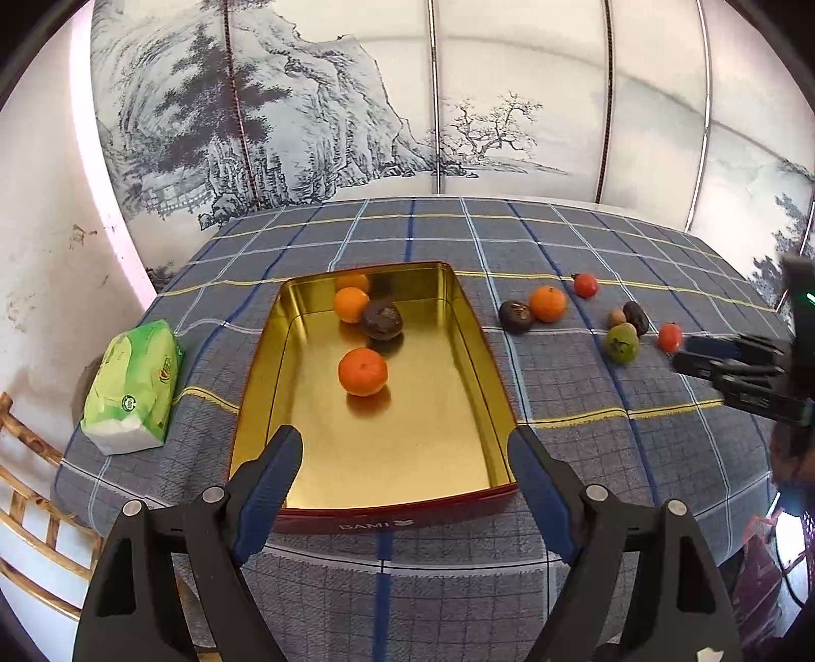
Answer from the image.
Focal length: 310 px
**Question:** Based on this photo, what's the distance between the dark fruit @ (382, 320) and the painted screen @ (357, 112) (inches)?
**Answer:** approximately 25.1 in

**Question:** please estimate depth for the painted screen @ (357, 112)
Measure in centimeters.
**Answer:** approximately 60.4 cm

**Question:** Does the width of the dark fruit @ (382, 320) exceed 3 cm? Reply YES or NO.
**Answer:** YES

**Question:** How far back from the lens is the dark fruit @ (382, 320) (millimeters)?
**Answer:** approximately 288 mm

